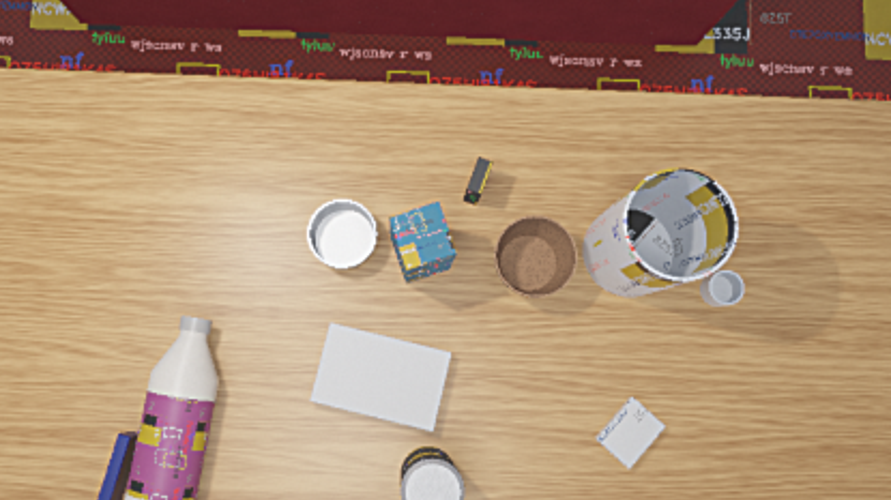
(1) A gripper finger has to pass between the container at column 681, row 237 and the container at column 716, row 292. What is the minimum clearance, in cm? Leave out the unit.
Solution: 3.3
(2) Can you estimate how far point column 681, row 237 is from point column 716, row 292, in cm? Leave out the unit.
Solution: 7.5
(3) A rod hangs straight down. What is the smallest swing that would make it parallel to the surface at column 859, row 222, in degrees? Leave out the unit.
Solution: 90
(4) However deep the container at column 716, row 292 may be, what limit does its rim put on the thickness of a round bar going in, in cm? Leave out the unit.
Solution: 3.0
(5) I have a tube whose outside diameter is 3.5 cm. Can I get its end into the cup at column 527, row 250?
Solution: yes
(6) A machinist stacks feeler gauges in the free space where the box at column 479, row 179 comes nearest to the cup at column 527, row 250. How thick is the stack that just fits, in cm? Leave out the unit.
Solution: 3.9
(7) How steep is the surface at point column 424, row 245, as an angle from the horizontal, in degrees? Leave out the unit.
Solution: 0
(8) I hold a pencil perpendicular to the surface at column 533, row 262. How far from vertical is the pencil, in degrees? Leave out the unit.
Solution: 0
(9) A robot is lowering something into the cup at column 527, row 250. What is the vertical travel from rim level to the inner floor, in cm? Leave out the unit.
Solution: 5.0
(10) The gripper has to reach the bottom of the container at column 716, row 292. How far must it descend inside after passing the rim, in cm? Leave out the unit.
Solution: 2.4
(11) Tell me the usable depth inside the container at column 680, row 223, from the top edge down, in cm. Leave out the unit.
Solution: 16.0
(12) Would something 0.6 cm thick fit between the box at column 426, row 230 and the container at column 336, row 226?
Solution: yes
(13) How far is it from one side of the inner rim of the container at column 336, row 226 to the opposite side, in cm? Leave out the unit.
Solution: 6.3
